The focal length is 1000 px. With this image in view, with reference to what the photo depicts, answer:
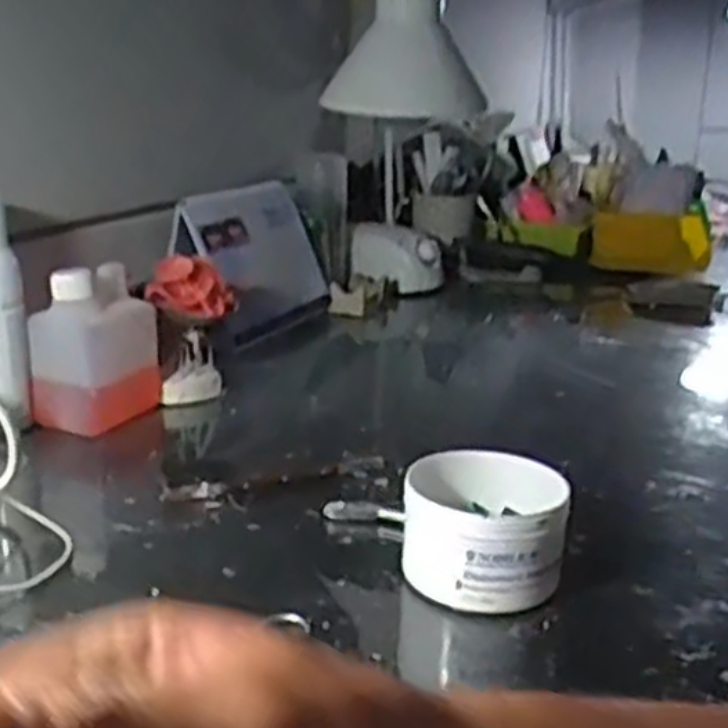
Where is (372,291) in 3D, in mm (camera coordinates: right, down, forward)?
(11, -88, 1222)

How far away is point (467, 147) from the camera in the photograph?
1.437 metres

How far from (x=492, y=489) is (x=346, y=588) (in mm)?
110

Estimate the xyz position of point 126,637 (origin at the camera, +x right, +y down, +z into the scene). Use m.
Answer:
(-0.057, 0.065, 0.236)

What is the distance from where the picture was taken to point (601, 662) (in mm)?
513

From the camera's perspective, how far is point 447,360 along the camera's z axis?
1.403 meters

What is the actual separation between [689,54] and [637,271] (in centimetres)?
138.1

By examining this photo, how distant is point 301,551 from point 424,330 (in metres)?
0.759

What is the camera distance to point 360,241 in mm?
1292

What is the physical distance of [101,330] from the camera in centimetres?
78.7

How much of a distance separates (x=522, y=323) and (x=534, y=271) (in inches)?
2.84

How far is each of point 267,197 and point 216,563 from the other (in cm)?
59.5

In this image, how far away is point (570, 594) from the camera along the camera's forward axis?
570 millimetres

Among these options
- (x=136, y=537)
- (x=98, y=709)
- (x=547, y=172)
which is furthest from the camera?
(x=547, y=172)

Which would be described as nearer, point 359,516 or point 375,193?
point 359,516

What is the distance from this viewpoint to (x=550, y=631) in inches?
21.14

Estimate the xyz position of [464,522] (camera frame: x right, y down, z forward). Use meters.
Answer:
(0.053, 0.085, 0.539)

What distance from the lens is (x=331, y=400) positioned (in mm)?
1329

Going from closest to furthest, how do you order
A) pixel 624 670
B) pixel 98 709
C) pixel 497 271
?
pixel 98 709
pixel 624 670
pixel 497 271

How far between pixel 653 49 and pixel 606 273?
1.246 m

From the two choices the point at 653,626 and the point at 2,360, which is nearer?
the point at 653,626

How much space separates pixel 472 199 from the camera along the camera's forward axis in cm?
143.7

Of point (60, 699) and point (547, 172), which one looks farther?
point (547, 172)
